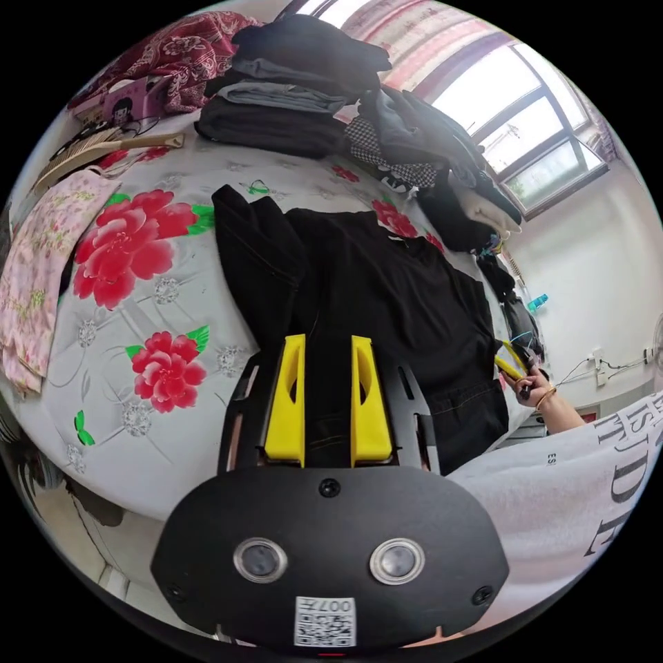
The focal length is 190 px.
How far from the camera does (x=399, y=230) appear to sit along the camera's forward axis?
1.383ft

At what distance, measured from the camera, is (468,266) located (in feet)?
1.95

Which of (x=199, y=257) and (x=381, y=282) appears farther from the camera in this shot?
(x=381, y=282)

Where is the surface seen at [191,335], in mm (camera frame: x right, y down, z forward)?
(-147, -1, 171)

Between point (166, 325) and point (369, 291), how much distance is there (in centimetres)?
25.9

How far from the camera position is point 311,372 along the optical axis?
0.710ft

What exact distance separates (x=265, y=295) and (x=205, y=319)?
7.1 cm

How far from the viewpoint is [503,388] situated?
0.46m

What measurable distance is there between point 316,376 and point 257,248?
16.2 cm

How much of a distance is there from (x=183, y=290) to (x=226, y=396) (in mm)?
127

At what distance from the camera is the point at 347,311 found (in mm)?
253

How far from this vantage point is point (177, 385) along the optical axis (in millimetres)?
150

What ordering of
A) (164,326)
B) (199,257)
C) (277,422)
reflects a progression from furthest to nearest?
(199,257) → (164,326) → (277,422)

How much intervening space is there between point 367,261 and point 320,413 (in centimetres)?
21.4

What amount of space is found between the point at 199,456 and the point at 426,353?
0.34m

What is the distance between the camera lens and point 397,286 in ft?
1.00

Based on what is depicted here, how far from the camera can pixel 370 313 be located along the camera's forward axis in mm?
270

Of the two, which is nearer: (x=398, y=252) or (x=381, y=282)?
(x=381, y=282)

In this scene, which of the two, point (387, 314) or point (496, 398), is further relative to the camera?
point (496, 398)

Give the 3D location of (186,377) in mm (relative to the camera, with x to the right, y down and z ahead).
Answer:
(-144, 39, 156)

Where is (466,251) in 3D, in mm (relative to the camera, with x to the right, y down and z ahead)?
(502, -324, 589)

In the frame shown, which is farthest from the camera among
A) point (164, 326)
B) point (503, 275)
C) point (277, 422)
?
point (503, 275)

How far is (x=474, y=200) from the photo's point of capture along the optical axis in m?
0.45
